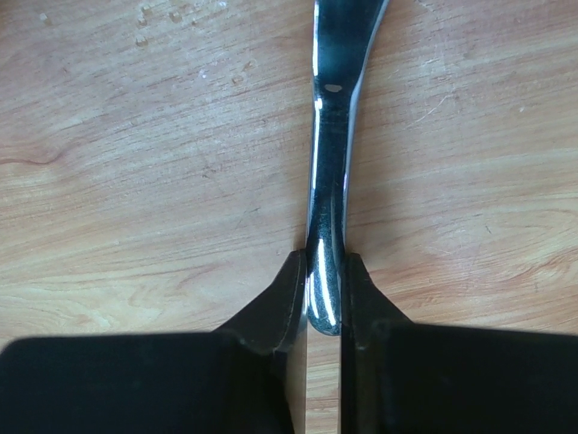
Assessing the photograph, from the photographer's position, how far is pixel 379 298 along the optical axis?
0.096 m

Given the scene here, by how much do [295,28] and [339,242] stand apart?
0.235ft

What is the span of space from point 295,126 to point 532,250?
0.099 m

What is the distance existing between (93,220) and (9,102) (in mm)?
47

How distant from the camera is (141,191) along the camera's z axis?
0.139 meters

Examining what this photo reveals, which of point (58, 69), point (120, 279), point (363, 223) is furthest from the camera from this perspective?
point (120, 279)

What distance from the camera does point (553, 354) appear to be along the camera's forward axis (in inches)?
1.21

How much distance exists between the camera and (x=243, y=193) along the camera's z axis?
135 millimetres

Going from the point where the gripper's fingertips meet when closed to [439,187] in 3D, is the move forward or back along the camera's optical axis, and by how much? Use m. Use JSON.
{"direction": "back", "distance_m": 0.025}

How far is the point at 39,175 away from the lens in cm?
14.0

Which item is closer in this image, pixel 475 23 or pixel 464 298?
pixel 475 23

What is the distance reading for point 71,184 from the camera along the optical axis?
14.0 centimetres

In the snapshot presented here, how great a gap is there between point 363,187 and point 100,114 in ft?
0.277

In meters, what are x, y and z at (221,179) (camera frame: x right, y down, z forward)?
(-0.022, -0.013, 0.132)

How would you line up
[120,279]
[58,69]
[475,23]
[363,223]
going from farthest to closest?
[120,279] > [363,223] > [58,69] > [475,23]

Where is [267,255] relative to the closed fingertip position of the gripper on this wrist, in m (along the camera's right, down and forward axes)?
(-0.020, -0.002, 0.004)

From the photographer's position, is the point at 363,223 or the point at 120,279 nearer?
the point at 363,223

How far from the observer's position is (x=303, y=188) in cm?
13.1

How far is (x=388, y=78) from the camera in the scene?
104 millimetres

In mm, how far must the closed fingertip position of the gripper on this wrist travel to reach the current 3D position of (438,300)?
55

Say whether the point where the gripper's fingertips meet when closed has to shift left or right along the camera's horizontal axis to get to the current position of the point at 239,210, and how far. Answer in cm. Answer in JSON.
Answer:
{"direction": "left", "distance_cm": 2.9}

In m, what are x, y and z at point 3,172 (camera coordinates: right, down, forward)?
(-0.097, -0.015, 0.140)

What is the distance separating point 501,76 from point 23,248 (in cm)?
18.3

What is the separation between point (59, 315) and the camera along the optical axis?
0.194 m

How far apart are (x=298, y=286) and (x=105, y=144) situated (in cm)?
7.7

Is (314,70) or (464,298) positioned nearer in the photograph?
(314,70)

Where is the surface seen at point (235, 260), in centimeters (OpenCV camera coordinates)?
(-2.1, 1.7, 15.6)
